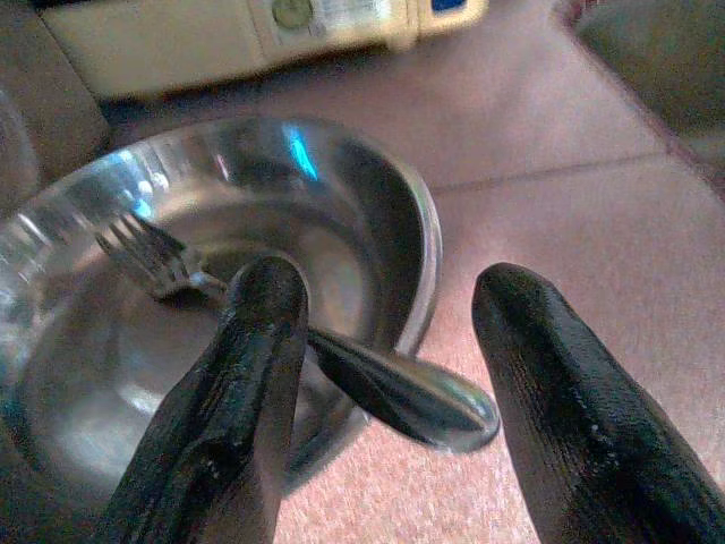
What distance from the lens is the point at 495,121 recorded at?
8.87 inches

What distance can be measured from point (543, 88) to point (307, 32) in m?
0.13

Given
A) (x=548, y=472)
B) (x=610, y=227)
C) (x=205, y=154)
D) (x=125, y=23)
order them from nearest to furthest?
1. (x=548, y=472)
2. (x=610, y=227)
3. (x=205, y=154)
4. (x=125, y=23)

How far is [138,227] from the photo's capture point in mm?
177

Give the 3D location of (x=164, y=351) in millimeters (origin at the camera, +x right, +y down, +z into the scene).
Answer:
(-72, 28, 164)

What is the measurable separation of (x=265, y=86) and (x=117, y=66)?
80 mm

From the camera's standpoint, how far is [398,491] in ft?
0.39

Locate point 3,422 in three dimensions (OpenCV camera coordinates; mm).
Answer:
(-113, 47, 142)

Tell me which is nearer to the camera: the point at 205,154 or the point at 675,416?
the point at 675,416

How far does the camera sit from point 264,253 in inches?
7.17

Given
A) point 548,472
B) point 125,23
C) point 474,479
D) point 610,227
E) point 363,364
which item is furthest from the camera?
point 125,23

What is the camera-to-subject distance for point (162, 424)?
0.06 m

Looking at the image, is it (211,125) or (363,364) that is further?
(211,125)

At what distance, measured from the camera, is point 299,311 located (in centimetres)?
9.4

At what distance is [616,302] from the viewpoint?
0.15 metres

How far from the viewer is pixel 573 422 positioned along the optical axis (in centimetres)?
6.0

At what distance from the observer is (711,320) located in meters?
0.14

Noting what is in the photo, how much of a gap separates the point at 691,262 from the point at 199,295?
0.596 ft

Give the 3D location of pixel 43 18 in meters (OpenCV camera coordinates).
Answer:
(-0.150, -0.120, 0.212)

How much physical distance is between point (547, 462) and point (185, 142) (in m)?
0.18

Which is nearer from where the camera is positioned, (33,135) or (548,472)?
(548,472)

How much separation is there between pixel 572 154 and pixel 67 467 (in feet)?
0.73

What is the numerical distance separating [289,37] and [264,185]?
9.2 centimetres
